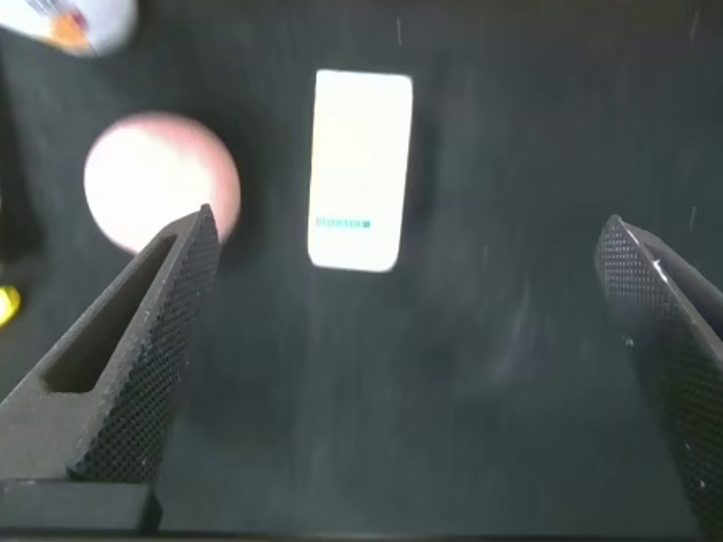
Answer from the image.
the carton at pixel (360, 168) how wide
=> approx. 1.6 inches
please estimate depth for the carton at pixel (360, 168)
=> approx. 8.9 inches
How long is the carton at pixel (360, 168)?
=> approx. 3.3 inches
